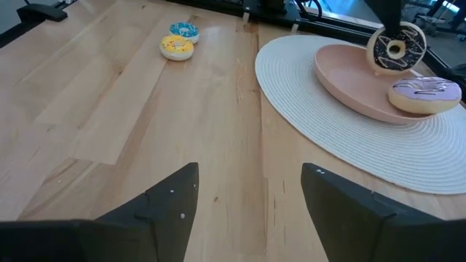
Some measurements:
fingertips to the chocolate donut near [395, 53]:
14.8 inches
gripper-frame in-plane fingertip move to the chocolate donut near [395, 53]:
right: 9.5 inches and up: 1.7 inches
